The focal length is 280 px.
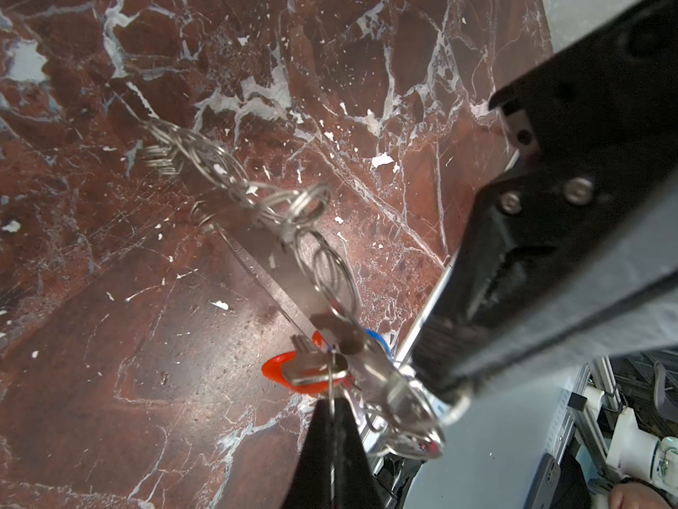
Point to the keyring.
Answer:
[299, 237]

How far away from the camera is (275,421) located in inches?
9.30

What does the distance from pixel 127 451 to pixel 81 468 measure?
23mm

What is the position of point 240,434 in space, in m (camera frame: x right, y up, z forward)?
(-0.076, -0.130, 0.220)

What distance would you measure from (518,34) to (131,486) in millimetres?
612

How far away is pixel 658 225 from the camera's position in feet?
0.20

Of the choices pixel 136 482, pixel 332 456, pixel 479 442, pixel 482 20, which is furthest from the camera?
pixel 479 442

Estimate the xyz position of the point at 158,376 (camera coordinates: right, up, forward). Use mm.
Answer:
(-119, -75, 186)

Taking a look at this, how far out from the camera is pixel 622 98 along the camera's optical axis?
75 millimetres

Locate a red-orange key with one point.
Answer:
[301, 372]

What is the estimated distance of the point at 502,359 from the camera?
0.07 metres

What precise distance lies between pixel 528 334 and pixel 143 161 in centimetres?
20.7

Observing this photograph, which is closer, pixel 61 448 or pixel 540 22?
pixel 61 448

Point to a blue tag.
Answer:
(379, 339)

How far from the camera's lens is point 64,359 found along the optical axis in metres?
0.16

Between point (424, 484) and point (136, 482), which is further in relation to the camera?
point (424, 484)

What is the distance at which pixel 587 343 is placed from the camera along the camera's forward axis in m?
0.07

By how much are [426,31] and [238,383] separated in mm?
362

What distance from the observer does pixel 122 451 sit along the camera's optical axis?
0.585 feet

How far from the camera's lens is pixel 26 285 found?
0.15 meters
